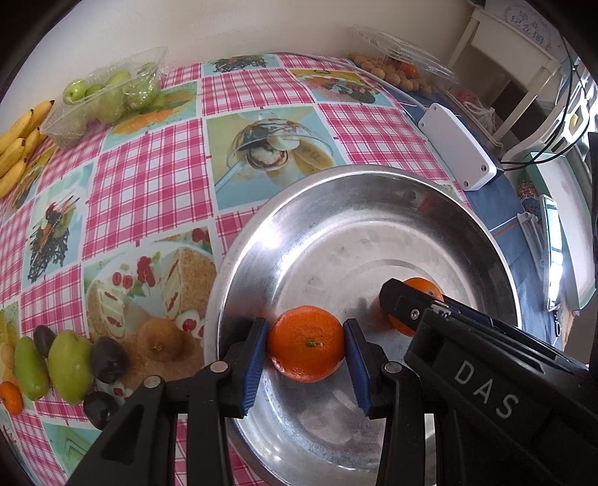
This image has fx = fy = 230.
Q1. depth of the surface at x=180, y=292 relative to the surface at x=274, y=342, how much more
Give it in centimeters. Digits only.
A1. 2.4

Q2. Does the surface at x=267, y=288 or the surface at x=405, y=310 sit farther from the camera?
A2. surface at x=267, y=288

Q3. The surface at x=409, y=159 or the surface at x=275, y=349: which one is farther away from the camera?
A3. surface at x=409, y=159

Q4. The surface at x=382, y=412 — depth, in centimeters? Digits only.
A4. 6.2

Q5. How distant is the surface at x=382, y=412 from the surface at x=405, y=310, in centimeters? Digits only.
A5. 5.8

